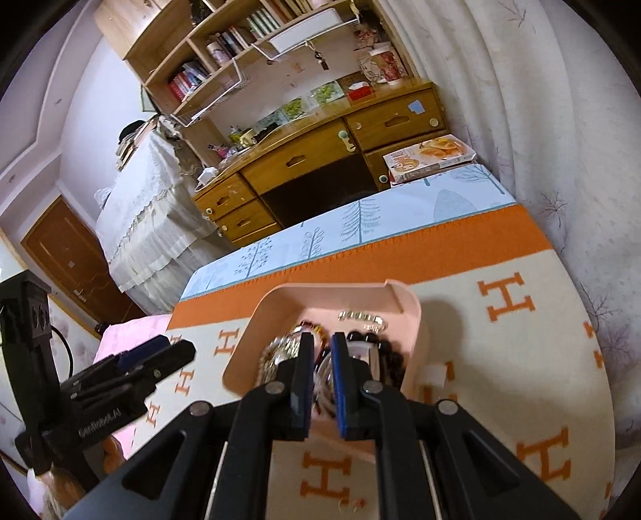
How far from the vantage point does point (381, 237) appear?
1.006 feet

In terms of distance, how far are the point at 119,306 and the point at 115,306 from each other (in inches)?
2.42

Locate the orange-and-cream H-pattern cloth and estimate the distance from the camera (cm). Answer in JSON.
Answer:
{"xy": [500, 352], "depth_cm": 14.9}

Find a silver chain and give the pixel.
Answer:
(362, 317)

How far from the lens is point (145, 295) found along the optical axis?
173.5 centimetres

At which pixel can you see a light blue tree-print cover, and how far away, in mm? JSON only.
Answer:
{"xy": [360, 223], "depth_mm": 346}

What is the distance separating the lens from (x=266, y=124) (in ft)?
4.044

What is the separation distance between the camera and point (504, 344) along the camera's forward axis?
150 mm

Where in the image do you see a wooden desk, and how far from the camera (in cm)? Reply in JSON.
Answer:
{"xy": [320, 152], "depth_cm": 84.1}

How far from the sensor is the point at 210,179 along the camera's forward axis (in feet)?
3.560

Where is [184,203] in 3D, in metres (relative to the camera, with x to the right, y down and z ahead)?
(-0.748, -0.397, 1.152)

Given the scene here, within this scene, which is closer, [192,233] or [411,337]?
[411,337]

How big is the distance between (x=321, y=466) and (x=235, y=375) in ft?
0.416

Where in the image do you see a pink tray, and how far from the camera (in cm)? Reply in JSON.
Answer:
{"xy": [256, 320], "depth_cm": 25.8}

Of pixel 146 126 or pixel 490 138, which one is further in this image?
pixel 146 126

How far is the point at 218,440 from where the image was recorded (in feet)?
0.200

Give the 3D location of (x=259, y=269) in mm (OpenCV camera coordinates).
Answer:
(-105, -10, 406)

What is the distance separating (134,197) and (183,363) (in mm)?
1609

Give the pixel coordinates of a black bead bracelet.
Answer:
(390, 355)

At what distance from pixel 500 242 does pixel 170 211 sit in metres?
1.363

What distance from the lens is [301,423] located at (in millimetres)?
66

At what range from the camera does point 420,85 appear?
578 mm

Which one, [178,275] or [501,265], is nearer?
[501,265]
